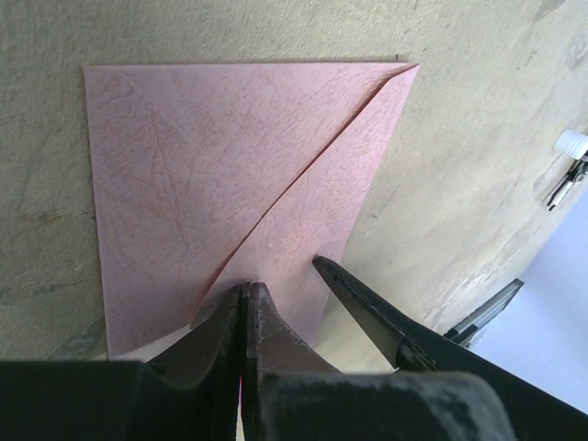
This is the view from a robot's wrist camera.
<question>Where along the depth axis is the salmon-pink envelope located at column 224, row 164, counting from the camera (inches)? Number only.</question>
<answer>4.3</answer>
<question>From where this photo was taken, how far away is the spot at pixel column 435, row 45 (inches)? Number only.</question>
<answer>5.8</answer>
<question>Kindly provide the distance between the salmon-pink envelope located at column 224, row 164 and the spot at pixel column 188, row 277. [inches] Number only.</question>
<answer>1.6</answer>
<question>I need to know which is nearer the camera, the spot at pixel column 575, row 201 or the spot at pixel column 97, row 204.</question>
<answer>spot at pixel column 97, row 204</answer>
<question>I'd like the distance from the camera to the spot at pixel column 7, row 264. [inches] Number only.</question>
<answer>3.2</answer>
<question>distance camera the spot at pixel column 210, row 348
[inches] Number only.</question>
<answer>3.4</answer>
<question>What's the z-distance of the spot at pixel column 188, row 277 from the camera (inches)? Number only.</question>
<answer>5.0</answer>
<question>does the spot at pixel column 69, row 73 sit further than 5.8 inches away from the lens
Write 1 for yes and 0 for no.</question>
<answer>0</answer>
